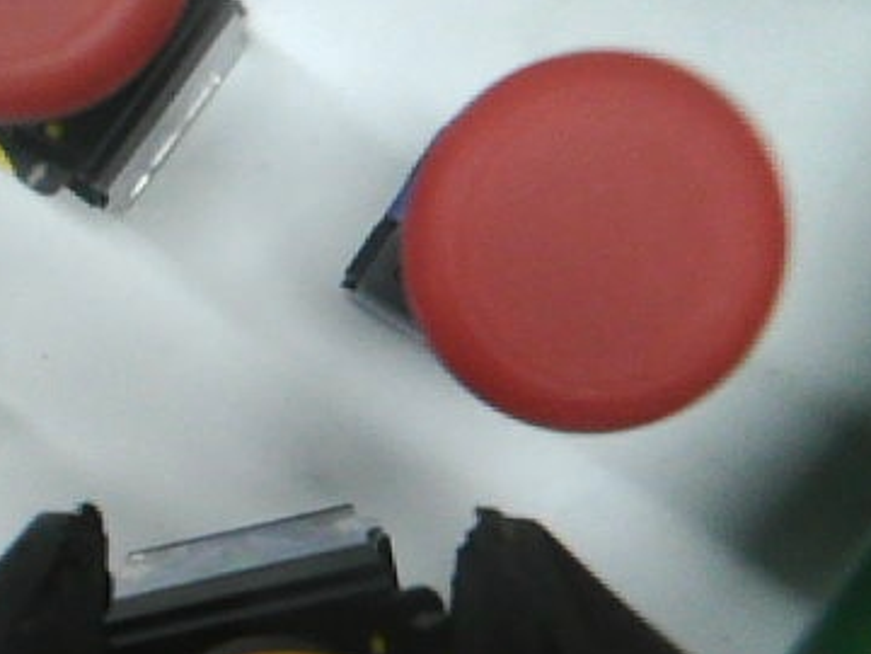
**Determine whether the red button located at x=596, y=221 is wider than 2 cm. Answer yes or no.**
yes

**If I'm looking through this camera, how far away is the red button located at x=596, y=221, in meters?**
0.117 m

